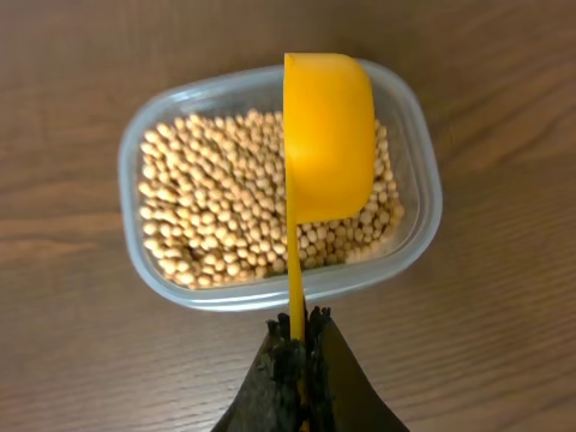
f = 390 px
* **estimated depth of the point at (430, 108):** 27.5cm
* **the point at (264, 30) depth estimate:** 29.0cm
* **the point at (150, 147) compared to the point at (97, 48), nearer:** the point at (150, 147)
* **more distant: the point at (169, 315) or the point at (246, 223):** the point at (169, 315)
